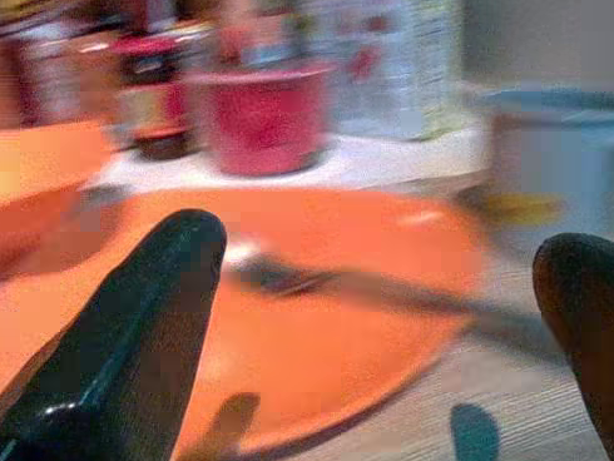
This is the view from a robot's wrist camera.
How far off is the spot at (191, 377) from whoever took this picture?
approx. 8.9 cm
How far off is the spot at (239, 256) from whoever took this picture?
approx. 25.4 cm
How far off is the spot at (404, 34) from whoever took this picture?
approx. 43.4 cm
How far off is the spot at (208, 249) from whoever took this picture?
approx. 9.0 cm
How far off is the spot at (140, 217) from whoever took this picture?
approx. 31.5 cm
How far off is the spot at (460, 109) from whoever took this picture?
approx. 56.9 cm
